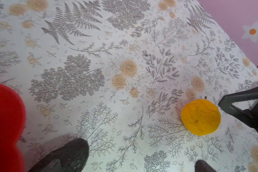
How far do I shift left or right to line up with the small yellow fruit near 200,117? Use a full sentence.

The left/right displacement of the small yellow fruit near 200,117 relative to the tool tip is 13.7 centimetres to the right.

Along the approach direction, how far is the small yellow fruit near 200,117 past the fingertips? Use a full sentence.

Projected onto the approach axis, the distance from the fingertips to the small yellow fruit near 200,117 comes to 15.2 centimetres.

